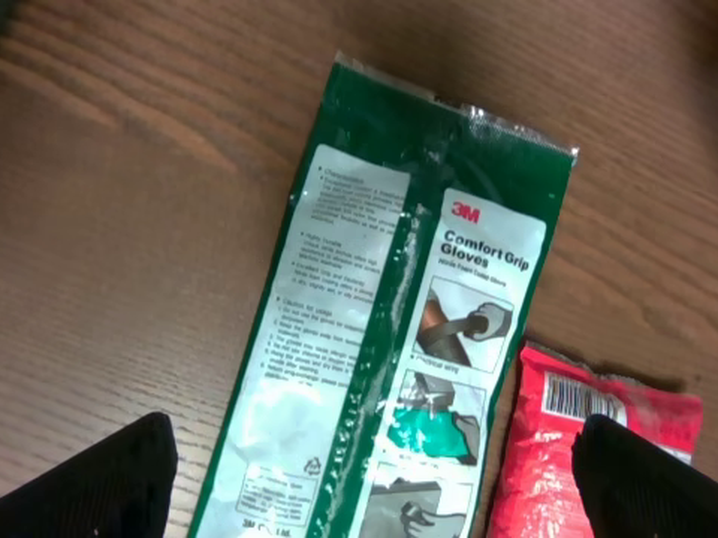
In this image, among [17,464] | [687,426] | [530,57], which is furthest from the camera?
[530,57]

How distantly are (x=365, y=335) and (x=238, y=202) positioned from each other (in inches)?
3.62

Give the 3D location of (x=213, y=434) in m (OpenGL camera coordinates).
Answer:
(-0.071, -0.080, -0.238)

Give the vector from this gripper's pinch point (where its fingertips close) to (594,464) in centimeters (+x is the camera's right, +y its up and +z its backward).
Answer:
(4.1, -0.1, 1.0)

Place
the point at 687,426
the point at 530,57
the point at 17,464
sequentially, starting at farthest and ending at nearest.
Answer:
the point at 530,57, the point at 687,426, the point at 17,464

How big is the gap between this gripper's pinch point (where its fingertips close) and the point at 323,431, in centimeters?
14.7

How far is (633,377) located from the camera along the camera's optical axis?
27.5 centimetres

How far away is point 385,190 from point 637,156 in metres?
0.16

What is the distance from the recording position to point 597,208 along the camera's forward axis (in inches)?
10.92

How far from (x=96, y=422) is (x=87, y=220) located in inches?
3.77

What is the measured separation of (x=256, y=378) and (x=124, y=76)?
0.16 meters

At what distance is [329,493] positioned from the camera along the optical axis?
231 millimetres

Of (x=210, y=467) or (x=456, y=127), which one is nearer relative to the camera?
(x=210, y=467)

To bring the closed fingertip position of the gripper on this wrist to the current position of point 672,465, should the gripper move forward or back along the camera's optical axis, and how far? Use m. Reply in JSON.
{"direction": "back", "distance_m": 0.026}

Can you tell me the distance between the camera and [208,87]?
24.7 cm

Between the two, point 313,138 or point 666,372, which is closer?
point 313,138

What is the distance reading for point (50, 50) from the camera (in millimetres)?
237

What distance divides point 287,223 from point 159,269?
66mm

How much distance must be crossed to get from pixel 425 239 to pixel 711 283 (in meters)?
0.19

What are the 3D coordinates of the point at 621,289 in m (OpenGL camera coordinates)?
(0.153, -0.012, -0.277)

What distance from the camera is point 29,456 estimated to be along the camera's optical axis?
0.23 metres

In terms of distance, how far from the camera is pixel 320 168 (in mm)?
242

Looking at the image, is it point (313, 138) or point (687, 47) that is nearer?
point (313, 138)

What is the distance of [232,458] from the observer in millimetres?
229

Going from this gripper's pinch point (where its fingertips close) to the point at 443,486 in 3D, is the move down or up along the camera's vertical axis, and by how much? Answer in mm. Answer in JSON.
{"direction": "down", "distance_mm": 73}

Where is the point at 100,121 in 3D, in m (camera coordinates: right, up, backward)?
(-0.125, 0.072, -0.238)

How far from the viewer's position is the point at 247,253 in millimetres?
245
